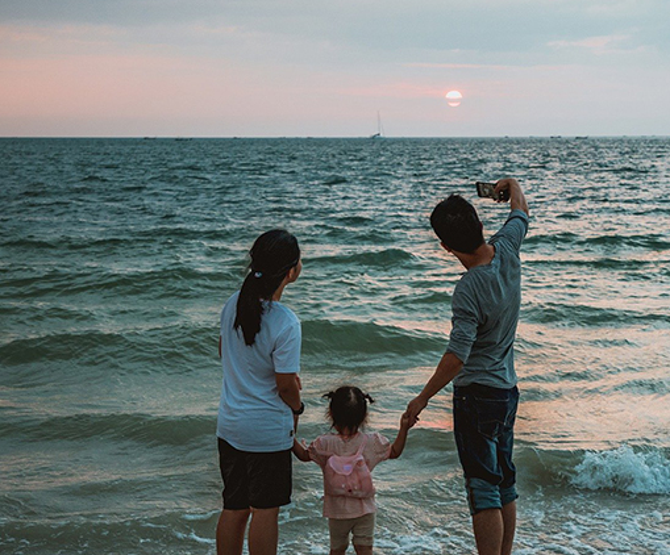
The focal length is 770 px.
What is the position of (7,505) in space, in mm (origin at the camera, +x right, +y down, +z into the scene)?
(-2223, 1549, 5141)

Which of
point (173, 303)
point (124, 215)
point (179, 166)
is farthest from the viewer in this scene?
point (179, 166)

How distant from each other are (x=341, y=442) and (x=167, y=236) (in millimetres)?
16697

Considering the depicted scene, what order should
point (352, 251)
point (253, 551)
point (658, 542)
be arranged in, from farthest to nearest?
point (352, 251)
point (658, 542)
point (253, 551)

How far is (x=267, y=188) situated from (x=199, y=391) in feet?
98.9

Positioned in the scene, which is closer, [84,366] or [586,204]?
[84,366]

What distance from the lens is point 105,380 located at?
833 centimetres

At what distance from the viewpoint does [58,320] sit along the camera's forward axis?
1085 centimetres

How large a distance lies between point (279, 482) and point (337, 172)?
49.7m

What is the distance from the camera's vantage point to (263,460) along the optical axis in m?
3.50

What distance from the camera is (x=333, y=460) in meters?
3.73

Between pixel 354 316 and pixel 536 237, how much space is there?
1092cm

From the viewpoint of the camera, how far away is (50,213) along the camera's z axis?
2470 cm

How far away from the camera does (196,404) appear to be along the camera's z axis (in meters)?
7.58

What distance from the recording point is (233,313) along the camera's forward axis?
137 inches

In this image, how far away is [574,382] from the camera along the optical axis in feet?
27.3

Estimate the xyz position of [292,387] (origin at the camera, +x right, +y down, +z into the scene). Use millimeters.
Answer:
(-186, 484, 3369)

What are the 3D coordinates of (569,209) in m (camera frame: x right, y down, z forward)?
(8.34, -2.42, 27.56)

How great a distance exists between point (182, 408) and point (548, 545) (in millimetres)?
3925

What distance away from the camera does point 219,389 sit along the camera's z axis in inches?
315

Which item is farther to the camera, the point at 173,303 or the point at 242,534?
the point at 173,303

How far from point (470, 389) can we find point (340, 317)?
7.37 m

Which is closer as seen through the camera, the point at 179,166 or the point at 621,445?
the point at 621,445
